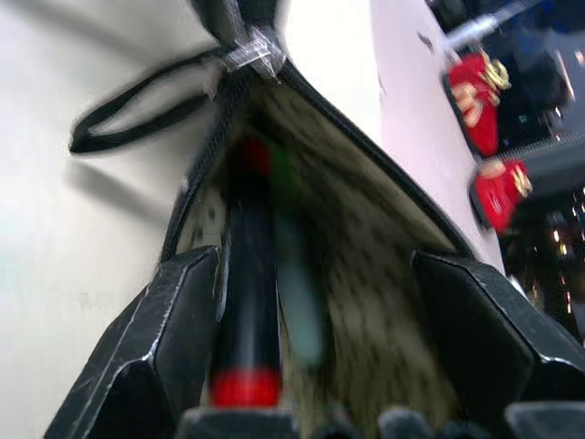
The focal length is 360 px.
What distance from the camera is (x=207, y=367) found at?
88mm

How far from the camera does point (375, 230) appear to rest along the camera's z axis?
10.8cm

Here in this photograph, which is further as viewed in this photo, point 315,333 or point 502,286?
point 315,333

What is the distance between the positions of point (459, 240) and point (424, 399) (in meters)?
0.044

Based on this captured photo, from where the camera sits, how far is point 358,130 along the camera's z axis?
0.306 feet

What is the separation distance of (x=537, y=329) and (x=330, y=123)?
64 mm

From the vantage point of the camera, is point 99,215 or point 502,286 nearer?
point 502,286

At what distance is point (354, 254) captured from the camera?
12.1cm

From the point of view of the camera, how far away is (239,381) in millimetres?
86

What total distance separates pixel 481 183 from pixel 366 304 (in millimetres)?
495

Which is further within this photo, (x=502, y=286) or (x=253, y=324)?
(x=253, y=324)

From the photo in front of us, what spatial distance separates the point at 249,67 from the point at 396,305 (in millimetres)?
80

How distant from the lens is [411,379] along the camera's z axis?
0.101m

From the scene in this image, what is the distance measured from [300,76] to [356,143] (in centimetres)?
2.4

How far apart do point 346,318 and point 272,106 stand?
76 mm

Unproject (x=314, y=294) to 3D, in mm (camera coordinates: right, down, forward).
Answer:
(10, 28, 133)

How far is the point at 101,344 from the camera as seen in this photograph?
0.200ft

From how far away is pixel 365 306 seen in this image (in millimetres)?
120

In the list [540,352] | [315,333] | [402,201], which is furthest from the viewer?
[315,333]

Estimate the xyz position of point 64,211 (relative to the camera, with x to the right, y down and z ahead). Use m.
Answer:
(-0.080, -0.003, 0.128)

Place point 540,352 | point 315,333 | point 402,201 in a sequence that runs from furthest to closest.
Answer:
point 315,333
point 402,201
point 540,352

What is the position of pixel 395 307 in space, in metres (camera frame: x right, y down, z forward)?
(0.032, 0.027, 0.108)

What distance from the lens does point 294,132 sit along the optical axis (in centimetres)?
10.9
